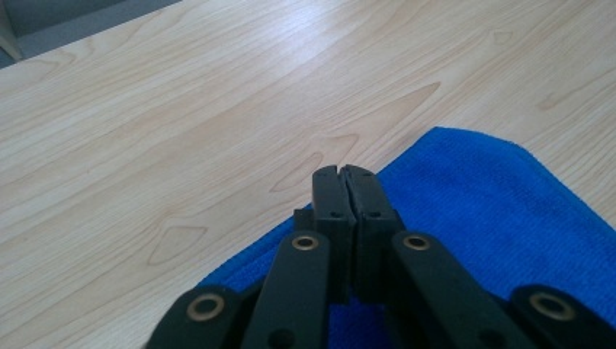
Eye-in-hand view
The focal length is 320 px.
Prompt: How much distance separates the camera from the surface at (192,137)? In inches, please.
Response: ~7.4 in

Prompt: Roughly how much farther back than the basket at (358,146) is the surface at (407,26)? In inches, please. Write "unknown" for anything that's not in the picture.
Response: unknown

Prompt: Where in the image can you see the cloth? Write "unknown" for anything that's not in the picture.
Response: (480,211)

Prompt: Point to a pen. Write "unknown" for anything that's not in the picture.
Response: unknown

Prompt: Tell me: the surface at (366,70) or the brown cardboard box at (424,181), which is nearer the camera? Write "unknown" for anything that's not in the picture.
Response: unknown

